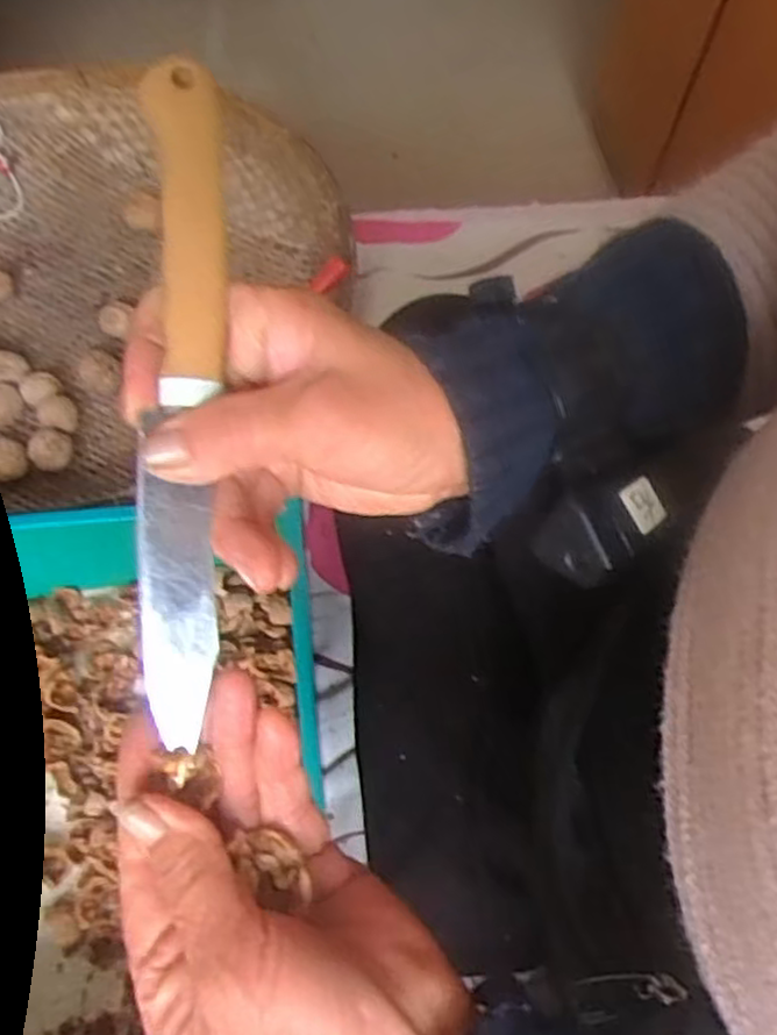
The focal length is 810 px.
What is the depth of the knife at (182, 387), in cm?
25.2
